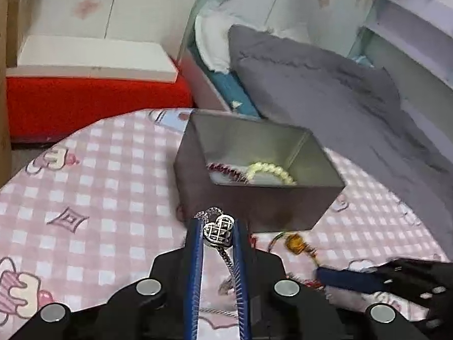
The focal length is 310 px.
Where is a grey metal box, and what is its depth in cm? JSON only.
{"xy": [225, 138], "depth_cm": 32.3}
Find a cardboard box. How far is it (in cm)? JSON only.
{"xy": [19, 5], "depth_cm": 78.6}
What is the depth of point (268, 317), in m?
0.070
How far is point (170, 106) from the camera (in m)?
1.244
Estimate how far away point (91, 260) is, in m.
0.211
